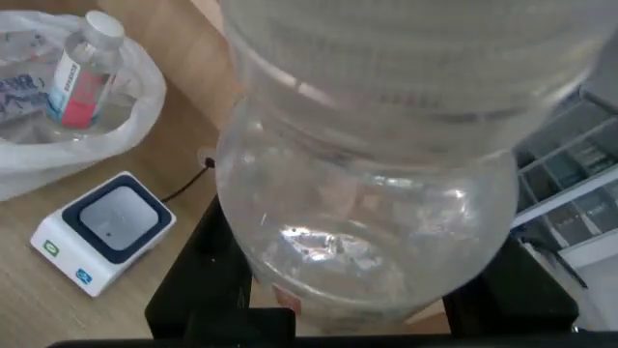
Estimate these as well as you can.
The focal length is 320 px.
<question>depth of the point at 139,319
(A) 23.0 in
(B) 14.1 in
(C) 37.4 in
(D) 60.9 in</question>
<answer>B</answer>
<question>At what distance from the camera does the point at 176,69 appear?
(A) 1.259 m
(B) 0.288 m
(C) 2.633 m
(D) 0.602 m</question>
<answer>D</answer>
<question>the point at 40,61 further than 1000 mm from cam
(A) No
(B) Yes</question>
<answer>A</answer>
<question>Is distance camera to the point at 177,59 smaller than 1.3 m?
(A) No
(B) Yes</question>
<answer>B</answer>
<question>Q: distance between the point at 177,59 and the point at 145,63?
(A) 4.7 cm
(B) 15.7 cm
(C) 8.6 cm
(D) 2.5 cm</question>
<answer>B</answer>
